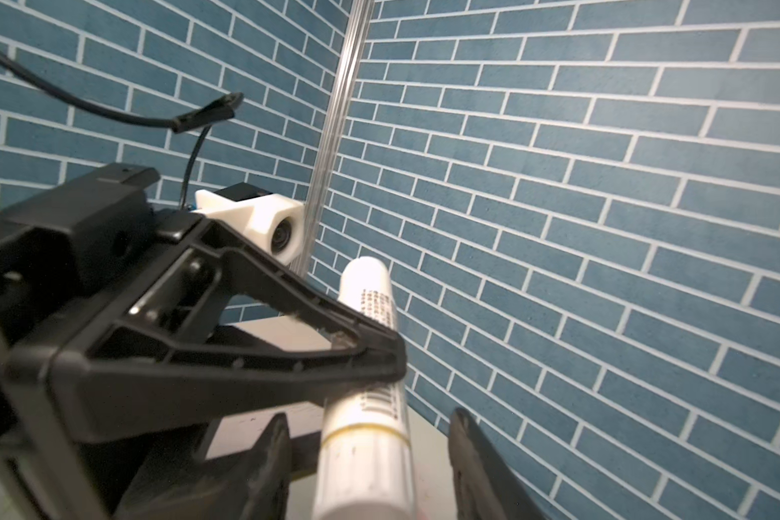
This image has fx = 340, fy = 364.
Measure the gap from the fingertips to the white tube at (364, 468). Use cm.
Answer: 1.5 centimeters
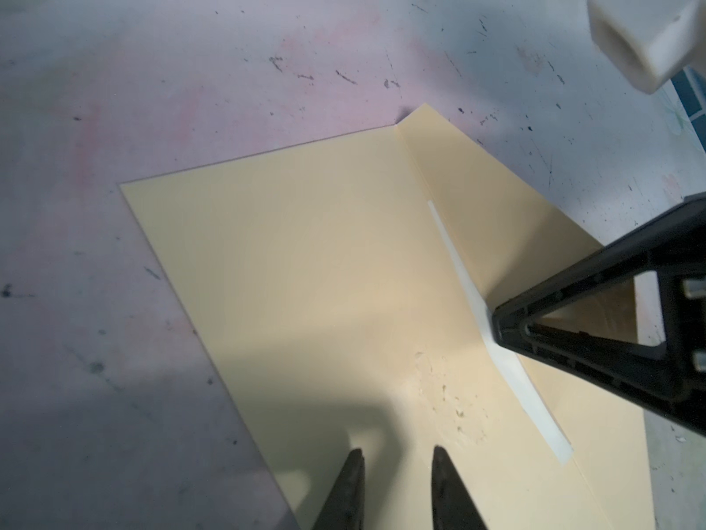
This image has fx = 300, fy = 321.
Measure the gap from the fingertips to the yellow envelope at (297, 238).
Options: 7.9 centimeters | 3.7 centimeters
Answer: 7.9 centimeters
